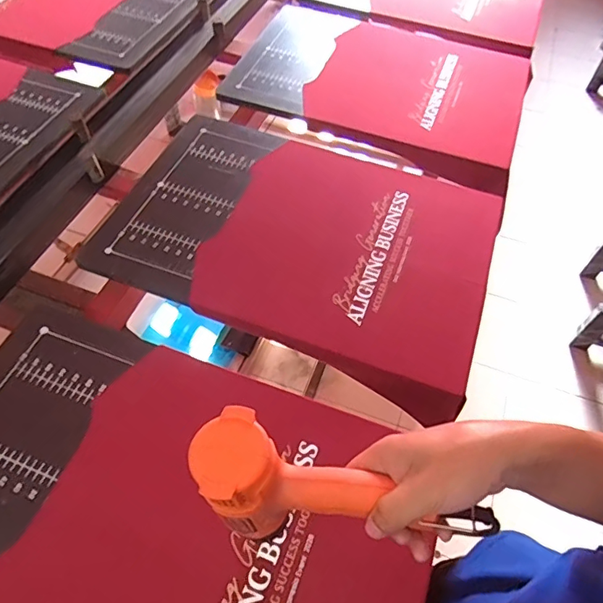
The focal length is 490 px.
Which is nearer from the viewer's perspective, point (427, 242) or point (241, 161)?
point (427, 242)

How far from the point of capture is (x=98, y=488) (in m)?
0.564

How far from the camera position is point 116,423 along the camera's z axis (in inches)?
23.44

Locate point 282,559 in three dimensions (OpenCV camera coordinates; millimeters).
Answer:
(-21, 279, 528)

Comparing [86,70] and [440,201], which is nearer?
[440,201]

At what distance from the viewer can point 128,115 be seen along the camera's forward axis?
94.5cm

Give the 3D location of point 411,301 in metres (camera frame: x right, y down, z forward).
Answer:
(0.167, 0.000, 0.740)

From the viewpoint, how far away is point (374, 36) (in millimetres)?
1159

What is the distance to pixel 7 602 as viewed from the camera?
1.635 feet

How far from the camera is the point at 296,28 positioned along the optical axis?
122.3cm

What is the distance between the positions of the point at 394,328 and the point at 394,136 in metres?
0.514

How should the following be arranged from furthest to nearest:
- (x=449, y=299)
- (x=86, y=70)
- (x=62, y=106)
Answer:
(x=86, y=70) → (x=62, y=106) → (x=449, y=299)

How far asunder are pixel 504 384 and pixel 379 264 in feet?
3.812

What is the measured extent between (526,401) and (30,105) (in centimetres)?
169.1

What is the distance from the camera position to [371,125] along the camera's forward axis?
3.484 ft

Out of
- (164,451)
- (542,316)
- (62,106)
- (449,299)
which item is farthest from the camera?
(542,316)

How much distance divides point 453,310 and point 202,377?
0.378 meters

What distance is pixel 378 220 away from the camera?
32.44 inches

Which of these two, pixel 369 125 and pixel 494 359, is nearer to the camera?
pixel 369 125

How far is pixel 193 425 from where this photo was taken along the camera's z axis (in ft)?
1.940

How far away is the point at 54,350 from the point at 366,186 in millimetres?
568

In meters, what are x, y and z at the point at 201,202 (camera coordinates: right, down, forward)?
(-0.171, -0.168, 0.834)

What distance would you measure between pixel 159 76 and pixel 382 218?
1.885 ft
